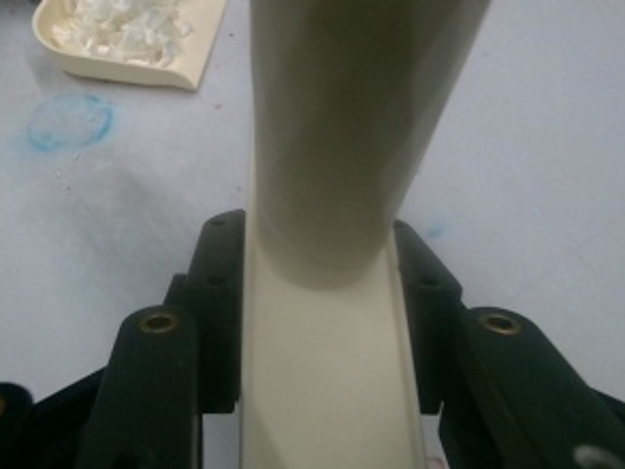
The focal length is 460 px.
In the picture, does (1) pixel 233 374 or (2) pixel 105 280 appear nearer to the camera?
(1) pixel 233 374

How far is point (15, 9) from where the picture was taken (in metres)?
0.297

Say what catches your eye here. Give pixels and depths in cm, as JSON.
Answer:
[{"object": "handle", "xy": [359, 118], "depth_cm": 6.2}, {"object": "dustpan", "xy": [129, 30], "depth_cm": 27.6}]

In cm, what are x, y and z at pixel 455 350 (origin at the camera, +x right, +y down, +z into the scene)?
(2.3, 1.9, 7.7)

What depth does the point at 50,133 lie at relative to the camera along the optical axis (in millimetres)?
248

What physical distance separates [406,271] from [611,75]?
283 mm

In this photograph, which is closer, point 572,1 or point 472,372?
point 472,372

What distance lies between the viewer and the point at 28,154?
240mm

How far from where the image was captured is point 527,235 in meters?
0.238

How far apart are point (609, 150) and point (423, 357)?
245 millimetres

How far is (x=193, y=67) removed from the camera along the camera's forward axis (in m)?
0.278

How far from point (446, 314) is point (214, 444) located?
131 mm

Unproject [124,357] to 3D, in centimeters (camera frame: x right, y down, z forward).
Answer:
(-2.7, 1.8, 6.3)

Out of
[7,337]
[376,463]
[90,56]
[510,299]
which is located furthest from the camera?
[90,56]

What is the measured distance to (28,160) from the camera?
0.782ft

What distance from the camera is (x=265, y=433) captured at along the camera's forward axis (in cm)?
6.9

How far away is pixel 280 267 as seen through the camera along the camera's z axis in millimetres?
87

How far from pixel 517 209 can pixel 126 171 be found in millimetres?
203
